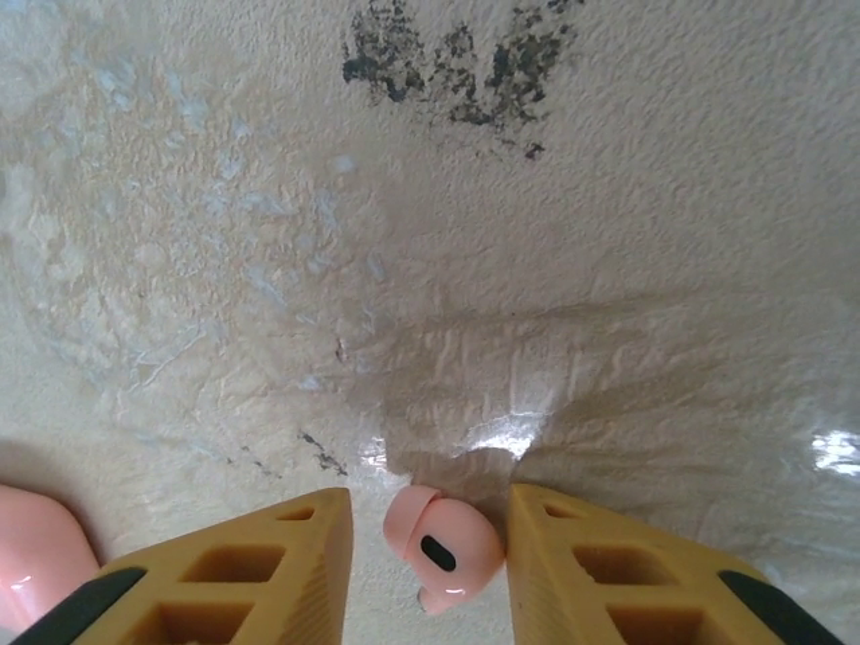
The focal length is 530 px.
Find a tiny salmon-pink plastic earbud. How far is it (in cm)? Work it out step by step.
Location: (449, 543)
Opposite edges: (413, 485), (473, 596)
Size in pixels = √((473 − 413)² + (596 − 485)²) = 126 px
Actual size ≈ 2.1 cm
Depth = focal length × actual size / size in pixels = 530 × 2.1 / 126 = 8.8 cm
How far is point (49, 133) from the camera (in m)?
0.095
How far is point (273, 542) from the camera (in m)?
0.072
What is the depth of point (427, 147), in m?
0.072
